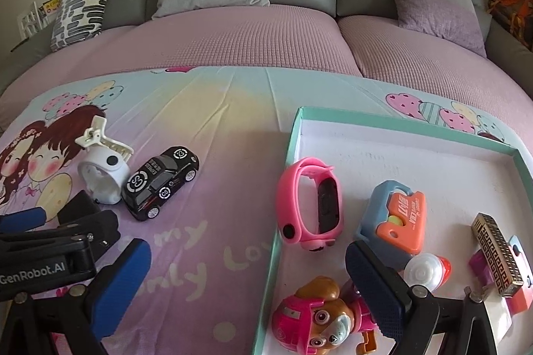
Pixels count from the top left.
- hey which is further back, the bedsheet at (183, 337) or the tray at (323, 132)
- I think the tray.
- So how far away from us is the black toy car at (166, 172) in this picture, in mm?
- Maybe 173 mm.
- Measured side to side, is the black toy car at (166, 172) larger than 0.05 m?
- No.
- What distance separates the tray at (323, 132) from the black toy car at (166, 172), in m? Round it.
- It comes to 0.14 m.
